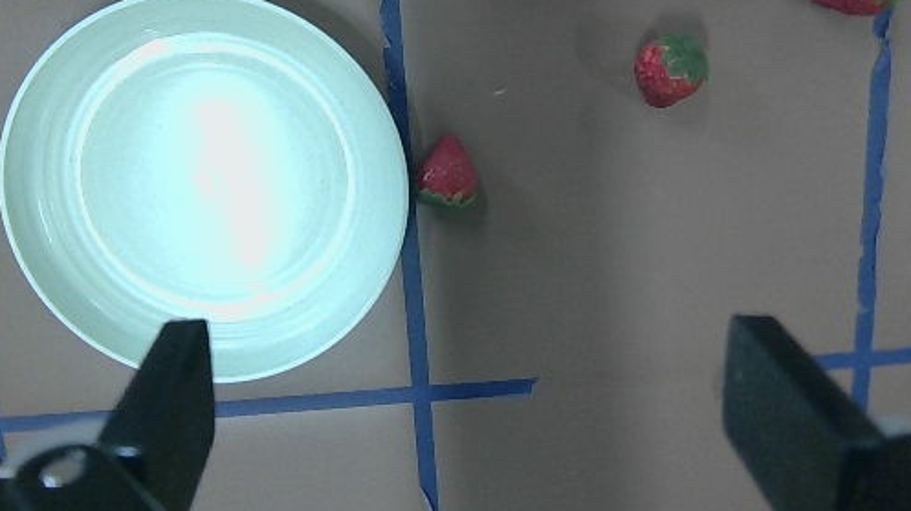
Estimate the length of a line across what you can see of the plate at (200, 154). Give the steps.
Actual size ≈ 19.7 cm
Edges: (0, 145), (405, 220)
Size in pixels = √((405 - 0)² + (220 - 145)²) = 412 px
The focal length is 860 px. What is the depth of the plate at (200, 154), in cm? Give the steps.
Distance = focal length · actual size / size in pixels = 860 · 19.7 / 412 = 41.1 cm
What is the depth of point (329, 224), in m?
0.434
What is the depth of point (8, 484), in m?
0.098
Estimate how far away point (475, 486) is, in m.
0.481
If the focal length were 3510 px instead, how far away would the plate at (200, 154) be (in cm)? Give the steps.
Distance = focal length · actual size / size in pixels = 3510 · 19.7 / 412 = 167.8 cm
